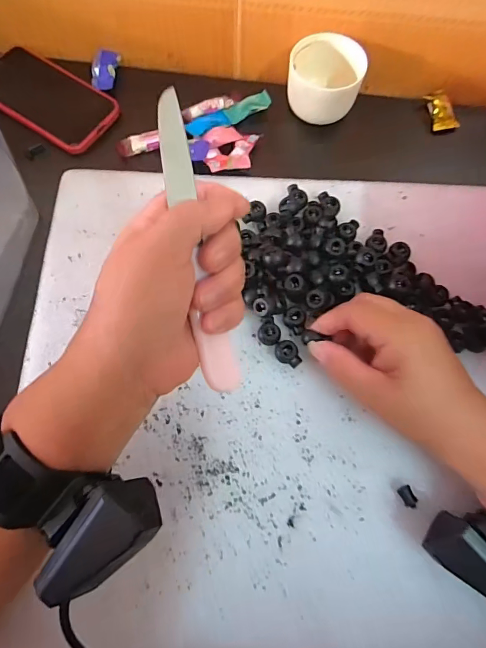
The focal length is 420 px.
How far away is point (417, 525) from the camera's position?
295mm

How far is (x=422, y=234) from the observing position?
36.7 centimetres

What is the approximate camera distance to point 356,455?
30.9cm

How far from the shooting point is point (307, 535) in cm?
29.2

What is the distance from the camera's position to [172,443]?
30.9cm

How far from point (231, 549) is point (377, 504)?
107mm

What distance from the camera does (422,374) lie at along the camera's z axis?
25.9 cm

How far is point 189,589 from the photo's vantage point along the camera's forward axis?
11.02 inches

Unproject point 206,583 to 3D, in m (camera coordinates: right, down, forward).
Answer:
(-0.024, 0.173, 0.282)

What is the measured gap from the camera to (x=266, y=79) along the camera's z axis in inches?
17.20

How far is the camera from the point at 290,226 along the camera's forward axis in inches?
13.84

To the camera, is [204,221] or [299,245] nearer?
[204,221]

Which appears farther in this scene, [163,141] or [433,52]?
[433,52]

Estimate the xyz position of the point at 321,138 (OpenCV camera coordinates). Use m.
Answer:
(0.079, -0.185, 0.422)

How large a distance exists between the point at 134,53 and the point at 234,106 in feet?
0.401

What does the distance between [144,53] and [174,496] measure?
418mm

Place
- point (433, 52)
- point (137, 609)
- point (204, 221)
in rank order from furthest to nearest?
point (433, 52), point (137, 609), point (204, 221)

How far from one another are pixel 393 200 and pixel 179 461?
289 mm

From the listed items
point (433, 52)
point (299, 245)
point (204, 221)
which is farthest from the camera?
point (433, 52)

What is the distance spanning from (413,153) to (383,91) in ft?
0.241

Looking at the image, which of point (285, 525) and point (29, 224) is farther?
point (29, 224)

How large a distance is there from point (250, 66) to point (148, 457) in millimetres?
385

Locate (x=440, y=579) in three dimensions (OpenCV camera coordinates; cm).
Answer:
(13.2, 17.0, 28.4)
